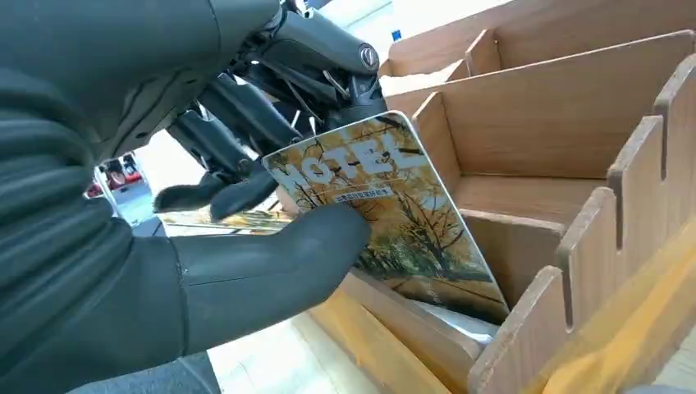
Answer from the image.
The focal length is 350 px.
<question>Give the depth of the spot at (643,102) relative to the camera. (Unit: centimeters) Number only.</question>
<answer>12.6</answer>
